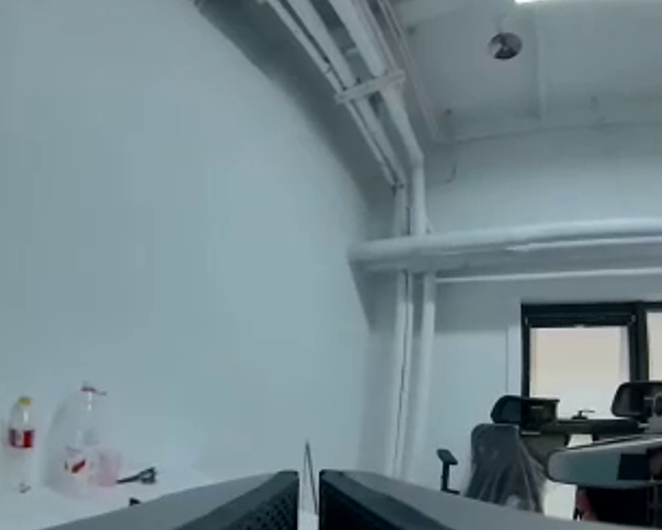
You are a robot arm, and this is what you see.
The front-to-back separation from the point at (333,498) back to the point at (513,59) is 2.07 m.
In this image, the depth of the point at (524,200) is roughly 2.34 m.
In terms of distance to the camera, between the point at (506,500) and the point at (354,68) the larger belongs to the point at (354,68).
From where the picture was taken, the point at (426,320) is about 2.34 m away.
The estimated depth of the point at (567,55) from the camera is 1.98 m.
